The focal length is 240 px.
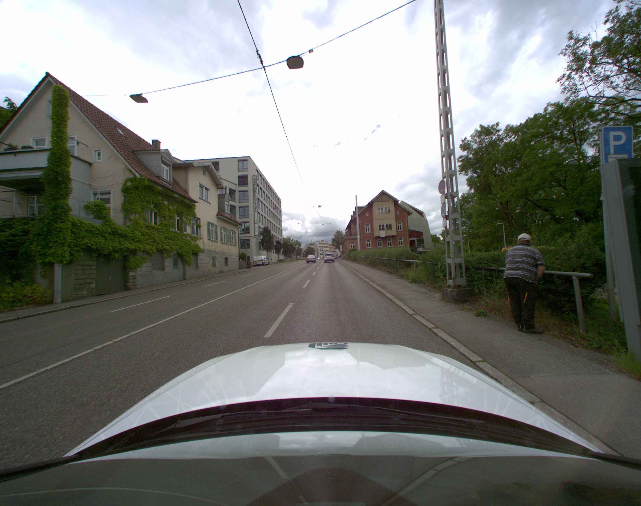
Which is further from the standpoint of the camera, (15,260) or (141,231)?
(141,231)

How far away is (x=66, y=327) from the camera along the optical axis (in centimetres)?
612

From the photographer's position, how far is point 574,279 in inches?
172

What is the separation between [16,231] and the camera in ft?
32.2

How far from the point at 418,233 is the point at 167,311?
59.4 metres

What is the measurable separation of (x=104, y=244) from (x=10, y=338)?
8.25 metres

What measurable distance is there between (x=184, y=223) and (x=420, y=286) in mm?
18995

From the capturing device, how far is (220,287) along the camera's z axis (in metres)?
12.8

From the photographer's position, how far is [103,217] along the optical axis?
12.8 metres

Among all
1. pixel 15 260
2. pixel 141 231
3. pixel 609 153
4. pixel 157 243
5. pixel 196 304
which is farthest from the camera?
pixel 157 243

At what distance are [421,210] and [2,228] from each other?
63462 mm

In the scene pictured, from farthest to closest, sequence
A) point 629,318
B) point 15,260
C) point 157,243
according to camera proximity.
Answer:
1. point 157,243
2. point 15,260
3. point 629,318

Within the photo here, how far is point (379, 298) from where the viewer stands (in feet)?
25.4

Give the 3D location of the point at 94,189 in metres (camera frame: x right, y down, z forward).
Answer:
(-14.21, -3.78, 14.78)

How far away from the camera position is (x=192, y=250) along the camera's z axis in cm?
2068

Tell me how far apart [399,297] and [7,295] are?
14.6 m

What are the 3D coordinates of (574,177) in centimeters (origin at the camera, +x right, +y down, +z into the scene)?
(2194, -643, 2113)

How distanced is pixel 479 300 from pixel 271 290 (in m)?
7.65

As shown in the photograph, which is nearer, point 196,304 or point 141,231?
point 196,304

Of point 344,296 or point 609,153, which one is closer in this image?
point 609,153

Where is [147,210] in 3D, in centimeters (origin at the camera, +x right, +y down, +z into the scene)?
(-1174, -266, 1583)

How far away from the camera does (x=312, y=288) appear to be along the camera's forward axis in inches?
415

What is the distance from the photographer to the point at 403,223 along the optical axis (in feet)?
166
